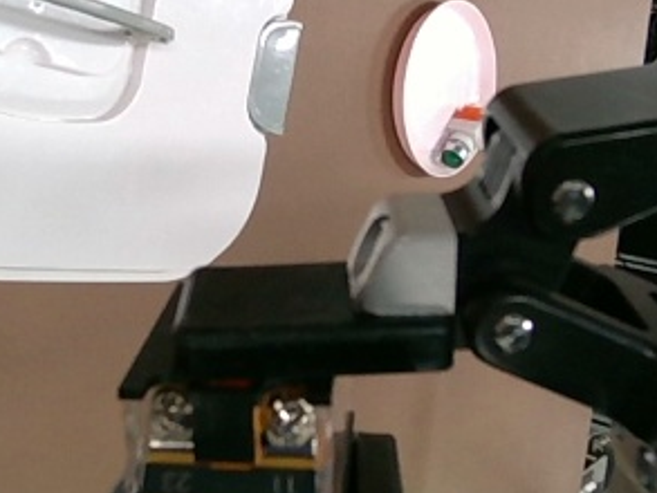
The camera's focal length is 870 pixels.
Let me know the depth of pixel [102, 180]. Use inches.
15.7
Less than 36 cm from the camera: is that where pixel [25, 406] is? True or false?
False.
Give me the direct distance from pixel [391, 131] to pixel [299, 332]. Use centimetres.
73.2
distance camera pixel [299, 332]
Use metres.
0.119
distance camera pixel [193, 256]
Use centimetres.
45.5
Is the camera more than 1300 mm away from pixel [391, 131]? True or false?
False.
